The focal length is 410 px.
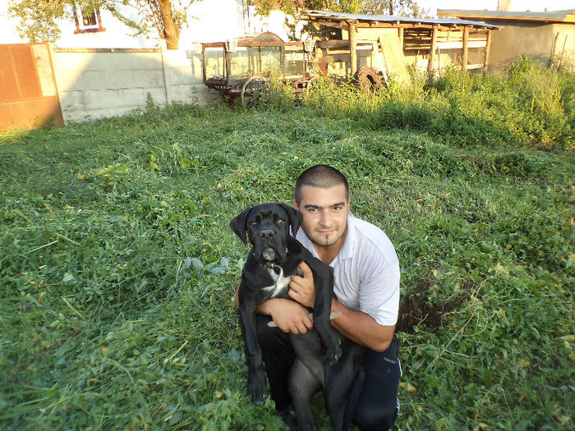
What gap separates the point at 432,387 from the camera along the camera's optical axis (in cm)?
270

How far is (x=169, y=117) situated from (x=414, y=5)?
2650 cm

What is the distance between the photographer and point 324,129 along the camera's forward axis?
892 cm

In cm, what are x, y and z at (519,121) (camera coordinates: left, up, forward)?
(-517, 209, 907)

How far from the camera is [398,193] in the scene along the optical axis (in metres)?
5.77

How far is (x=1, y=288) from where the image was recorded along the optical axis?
3.68 meters

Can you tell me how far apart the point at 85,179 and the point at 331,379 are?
5.17 m

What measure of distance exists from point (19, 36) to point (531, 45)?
71.9ft

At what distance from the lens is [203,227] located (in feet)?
15.7

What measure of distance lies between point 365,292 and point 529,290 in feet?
5.81

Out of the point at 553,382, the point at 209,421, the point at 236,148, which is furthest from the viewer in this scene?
the point at 236,148

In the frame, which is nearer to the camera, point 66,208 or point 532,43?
point 66,208

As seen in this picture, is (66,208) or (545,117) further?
(545,117)

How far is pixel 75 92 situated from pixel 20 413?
37.3 feet

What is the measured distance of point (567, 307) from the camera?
10.8 ft

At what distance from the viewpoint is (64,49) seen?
1112 cm

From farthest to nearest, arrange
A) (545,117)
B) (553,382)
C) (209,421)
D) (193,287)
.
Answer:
(545,117)
(193,287)
(553,382)
(209,421)

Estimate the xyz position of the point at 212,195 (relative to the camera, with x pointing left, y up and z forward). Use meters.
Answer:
(1.07, 0.28, 5.78)

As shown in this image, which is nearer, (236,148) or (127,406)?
(127,406)

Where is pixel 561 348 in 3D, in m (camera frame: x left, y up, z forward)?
(-1.94, -0.94, 2.88)

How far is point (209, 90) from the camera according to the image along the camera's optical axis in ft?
46.0

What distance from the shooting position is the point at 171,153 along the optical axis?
705cm

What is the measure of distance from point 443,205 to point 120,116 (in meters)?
10.7
